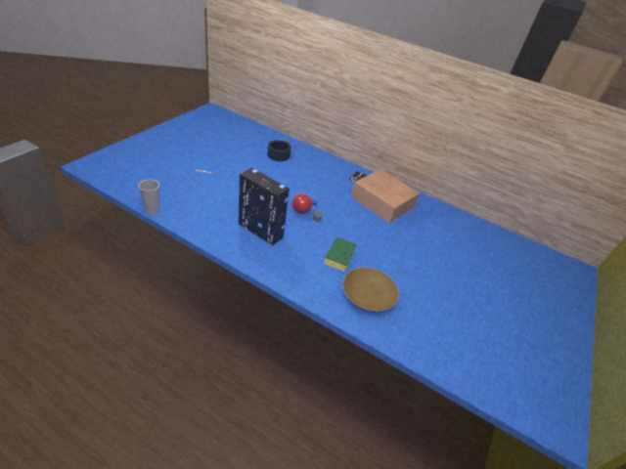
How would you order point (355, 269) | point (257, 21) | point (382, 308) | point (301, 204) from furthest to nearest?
point (257, 21) → point (301, 204) → point (355, 269) → point (382, 308)

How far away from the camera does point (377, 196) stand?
154.4 cm

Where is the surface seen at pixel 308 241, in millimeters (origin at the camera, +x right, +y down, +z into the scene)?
(-15, 25, 1412)

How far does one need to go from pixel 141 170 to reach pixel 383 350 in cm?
113.0

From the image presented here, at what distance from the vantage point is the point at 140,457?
4.915ft

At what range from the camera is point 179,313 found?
1987 millimetres

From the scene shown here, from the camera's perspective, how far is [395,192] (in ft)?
5.180

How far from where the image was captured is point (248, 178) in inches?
50.29

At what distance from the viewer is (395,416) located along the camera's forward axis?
1749mm

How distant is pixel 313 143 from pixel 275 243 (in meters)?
0.707

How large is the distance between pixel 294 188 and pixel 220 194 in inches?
11.66

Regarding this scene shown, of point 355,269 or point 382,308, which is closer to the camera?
point 382,308

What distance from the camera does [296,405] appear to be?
5.667 ft

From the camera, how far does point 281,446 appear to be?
159.6 centimetres

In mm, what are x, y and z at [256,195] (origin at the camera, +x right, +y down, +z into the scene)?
(-178, -122, 1291)

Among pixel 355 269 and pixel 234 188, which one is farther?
pixel 234 188

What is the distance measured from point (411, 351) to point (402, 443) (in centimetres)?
75.9

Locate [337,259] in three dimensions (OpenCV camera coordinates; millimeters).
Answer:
(81, 81, 1320)

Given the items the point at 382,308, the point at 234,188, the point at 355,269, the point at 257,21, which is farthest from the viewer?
the point at 257,21

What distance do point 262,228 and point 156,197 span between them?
370mm

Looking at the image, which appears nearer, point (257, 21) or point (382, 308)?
point (382, 308)

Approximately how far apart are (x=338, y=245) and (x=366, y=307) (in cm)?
24.7

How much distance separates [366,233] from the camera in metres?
1.490
